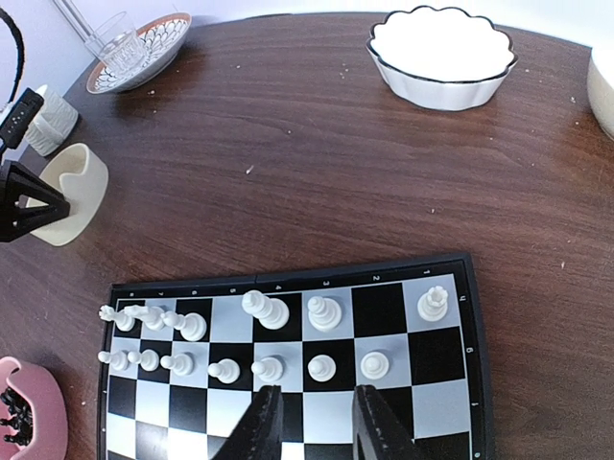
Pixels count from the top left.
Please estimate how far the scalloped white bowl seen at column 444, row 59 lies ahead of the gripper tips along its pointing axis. 26.8 cm
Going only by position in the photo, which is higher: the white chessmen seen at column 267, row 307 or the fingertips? the white chessmen seen at column 267, row 307
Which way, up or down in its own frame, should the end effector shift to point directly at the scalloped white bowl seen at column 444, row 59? up
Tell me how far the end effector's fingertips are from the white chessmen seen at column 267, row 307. 8.6 cm
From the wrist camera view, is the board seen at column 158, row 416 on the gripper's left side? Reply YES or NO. YES
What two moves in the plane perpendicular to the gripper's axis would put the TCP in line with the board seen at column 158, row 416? 10.9 cm to the left and 10.7 cm down
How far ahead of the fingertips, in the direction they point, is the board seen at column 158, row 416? 5.2 cm
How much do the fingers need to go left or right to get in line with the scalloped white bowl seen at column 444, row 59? 13.4 cm to the right
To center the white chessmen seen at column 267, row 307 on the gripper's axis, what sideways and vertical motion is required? 2.6 cm to the left and 2.2 cm down
